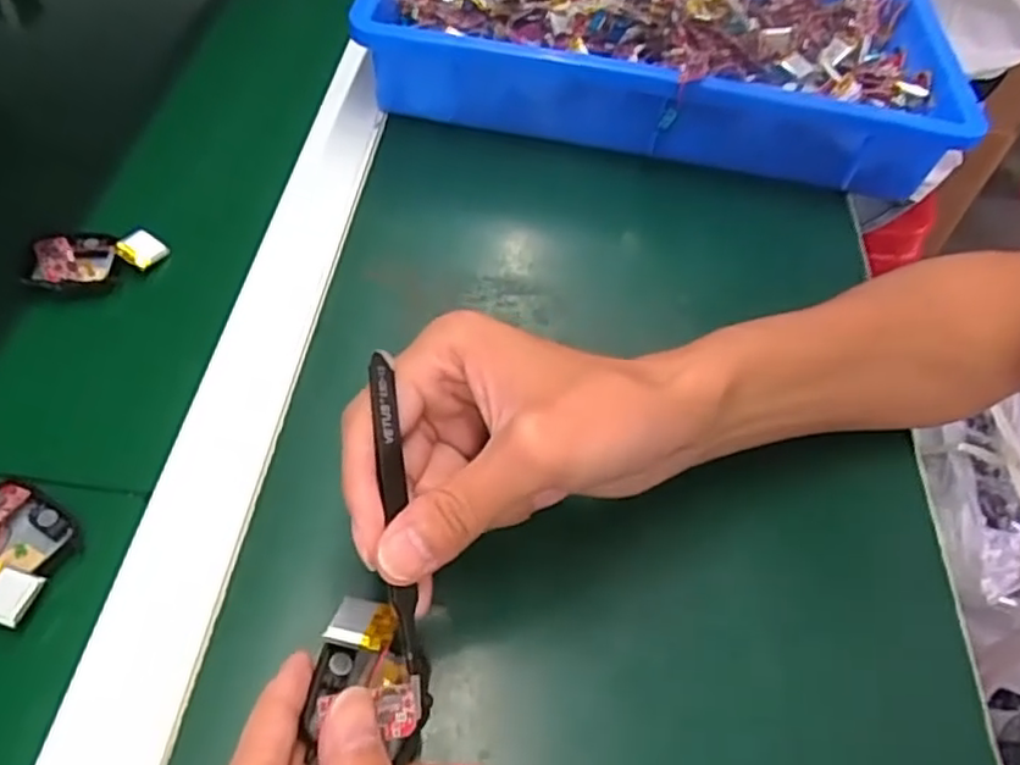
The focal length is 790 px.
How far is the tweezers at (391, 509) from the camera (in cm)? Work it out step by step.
Edge pixels: (377, 351), (412, 666)
Real span across the line of sight ≈ 10.6 cm
Span in pixels = √((412 − 377)² + (666 − 351)²) = 317 px
Depth = focal length × real span ÷ span in pixels = 790 × 10.6 ÷ 317 = 26.4 cm
